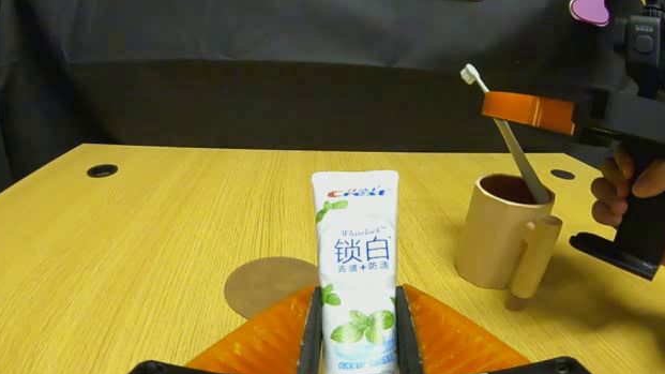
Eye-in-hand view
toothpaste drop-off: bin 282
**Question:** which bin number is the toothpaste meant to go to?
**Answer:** bin 282

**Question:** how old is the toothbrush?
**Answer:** Can't tell the toothbrush's age from a photo.

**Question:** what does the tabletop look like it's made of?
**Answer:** wood or wood laminate

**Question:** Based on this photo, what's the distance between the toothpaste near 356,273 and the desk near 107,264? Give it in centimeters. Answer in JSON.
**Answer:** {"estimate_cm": 25.1}

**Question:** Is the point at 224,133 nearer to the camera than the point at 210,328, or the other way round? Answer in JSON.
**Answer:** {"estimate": "point at 210,328"}

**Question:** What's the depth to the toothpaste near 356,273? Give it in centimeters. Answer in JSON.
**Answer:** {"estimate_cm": 12.3}

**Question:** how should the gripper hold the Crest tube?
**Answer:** gently, without squeezing hard

